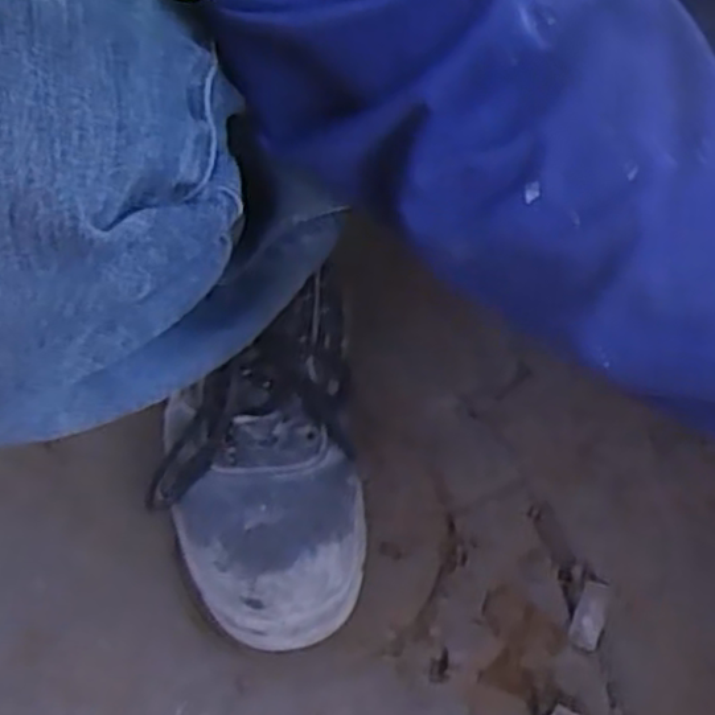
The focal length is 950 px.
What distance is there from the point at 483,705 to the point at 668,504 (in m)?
0.171

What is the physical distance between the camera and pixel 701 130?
0.276m

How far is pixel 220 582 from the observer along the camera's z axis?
520mm

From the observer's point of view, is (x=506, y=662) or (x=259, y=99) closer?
(x=259, y=99)

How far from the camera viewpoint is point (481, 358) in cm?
64.9

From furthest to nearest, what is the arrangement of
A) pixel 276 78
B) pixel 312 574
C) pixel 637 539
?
1. pixel 637 539
2. pixel 312 574
3. pixel 276 78

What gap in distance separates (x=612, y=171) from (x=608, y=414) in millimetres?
383

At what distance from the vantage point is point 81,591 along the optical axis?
1.899 ft

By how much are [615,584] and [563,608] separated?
3.5 cm

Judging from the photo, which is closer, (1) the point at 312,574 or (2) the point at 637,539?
(1) the point at 312,574

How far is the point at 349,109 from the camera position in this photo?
0.260 meters

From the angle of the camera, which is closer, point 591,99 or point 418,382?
point 591,99

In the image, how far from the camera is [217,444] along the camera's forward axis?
535 mm

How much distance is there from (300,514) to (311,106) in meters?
0.307

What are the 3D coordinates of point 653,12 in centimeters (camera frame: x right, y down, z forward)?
(9.1, -10.6, 28.5)

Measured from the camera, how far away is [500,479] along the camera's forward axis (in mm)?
607

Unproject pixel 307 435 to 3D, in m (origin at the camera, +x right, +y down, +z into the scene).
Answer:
(-0.028, 0.044, 0.542)

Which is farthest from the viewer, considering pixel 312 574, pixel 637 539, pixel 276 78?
pixel 637 539

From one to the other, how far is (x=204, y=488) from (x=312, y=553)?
7.7 centimetres

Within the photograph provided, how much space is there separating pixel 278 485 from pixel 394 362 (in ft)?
0.449

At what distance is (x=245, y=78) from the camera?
25.2 cm

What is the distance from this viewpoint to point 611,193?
0.879 ft

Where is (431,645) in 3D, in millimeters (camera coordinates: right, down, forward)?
(44, 169, 561)
